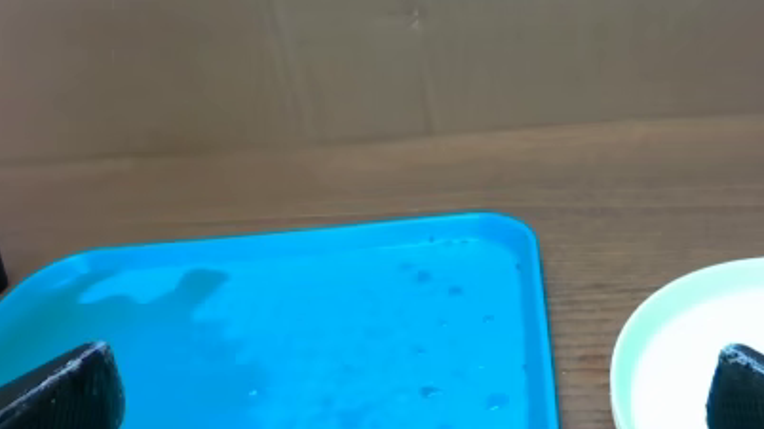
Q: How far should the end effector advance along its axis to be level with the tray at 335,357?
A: 21.6 centimeters along the approach axis.
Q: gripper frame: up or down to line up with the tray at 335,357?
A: You'd move down.
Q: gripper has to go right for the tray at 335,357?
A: no
